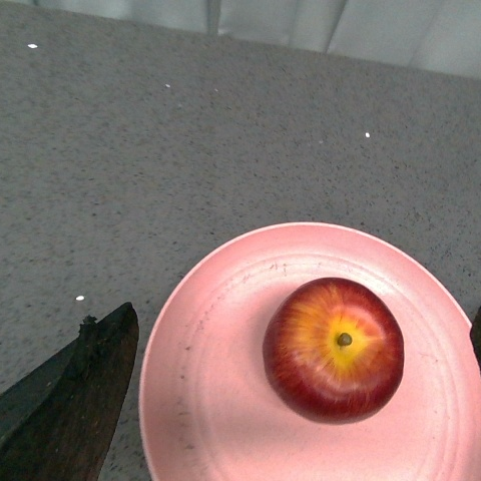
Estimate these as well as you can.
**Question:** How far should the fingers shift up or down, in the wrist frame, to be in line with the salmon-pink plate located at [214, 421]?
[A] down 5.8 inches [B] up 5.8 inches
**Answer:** [A] down 5.8 inches

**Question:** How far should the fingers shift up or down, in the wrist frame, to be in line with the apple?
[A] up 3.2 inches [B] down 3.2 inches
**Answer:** [B] down 3.2 inches

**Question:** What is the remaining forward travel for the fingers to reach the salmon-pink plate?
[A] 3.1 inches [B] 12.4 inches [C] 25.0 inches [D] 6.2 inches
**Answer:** [A] 3.1 inches

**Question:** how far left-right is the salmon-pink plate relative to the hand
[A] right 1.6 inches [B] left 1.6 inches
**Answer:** [B] left 1.6 inches

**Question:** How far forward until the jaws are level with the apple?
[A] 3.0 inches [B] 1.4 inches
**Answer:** [A] 3.0 inches

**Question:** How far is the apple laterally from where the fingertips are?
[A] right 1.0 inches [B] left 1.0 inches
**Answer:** [A] right 1.0 inches

